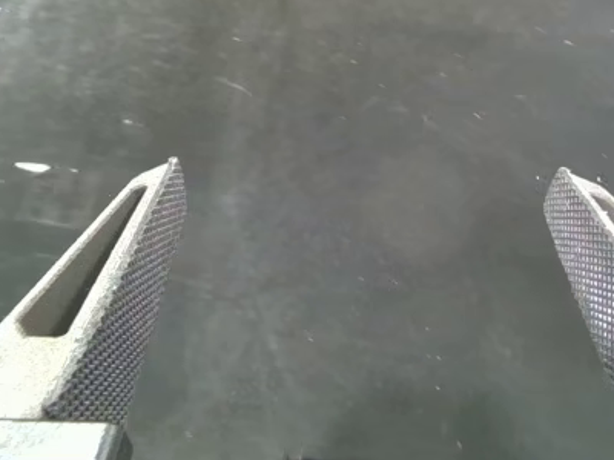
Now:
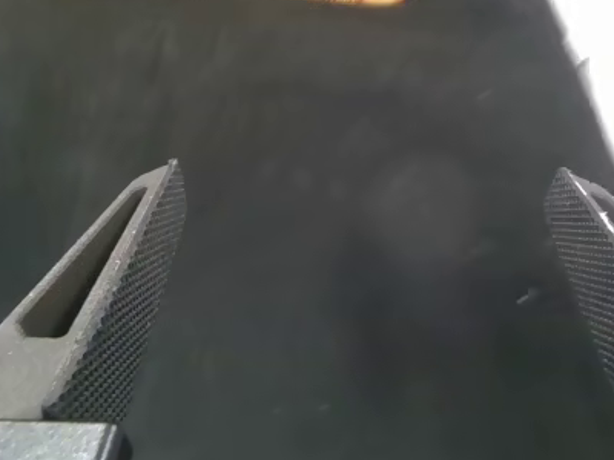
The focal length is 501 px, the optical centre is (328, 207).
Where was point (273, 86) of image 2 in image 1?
[383, 29]
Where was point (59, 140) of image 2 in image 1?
[218, 69]
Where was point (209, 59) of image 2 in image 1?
[332, 1]
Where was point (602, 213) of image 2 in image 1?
on the gripper
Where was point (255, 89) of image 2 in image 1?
[368, 31]
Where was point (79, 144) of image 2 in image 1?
[232, 73]
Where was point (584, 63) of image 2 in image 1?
out of view
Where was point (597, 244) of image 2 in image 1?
on the gripper
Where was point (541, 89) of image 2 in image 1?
out of view
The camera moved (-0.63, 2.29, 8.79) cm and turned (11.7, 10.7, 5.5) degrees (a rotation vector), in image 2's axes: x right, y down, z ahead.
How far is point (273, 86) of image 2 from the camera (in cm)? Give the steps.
In image 1: (383, 29)
Lens distortion: small
Without the rotation = (383, 29) rotated by (-11.7, -10.7, -5.5) degrees = (277, 138)
Shift in y = 138 - 86 = 52 px
Pixels from centre = 138 - 207 = -69 px
Depth = (focal length · move down - pixels from centre · move ahead) / shift = (501 · 2.29 - (-69) · 8.79) / 52 = (1147.29 - (-606.51)) / 52 = 1753.8 / 52 = 33.7 cm
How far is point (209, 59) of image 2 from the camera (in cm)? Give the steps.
In image 1: (332, 1)
Lens distortion: small
Without the rotation = (332, 1) rotated by (-11.7, -10.7, -5.5) degrees = (226, 115)
Shift in y = 115 - 59 = 56 px
Pixels from centre = 115 - 207 = -92 px
Depth = (focal length · move down - pixels from centre · move ahead) / shift = (501 · 2.29 - (-92) · 8.79) / 56 = (1147.29 - (-808.68)) / 56 = 1955.97 / 56 = 34.9 cm
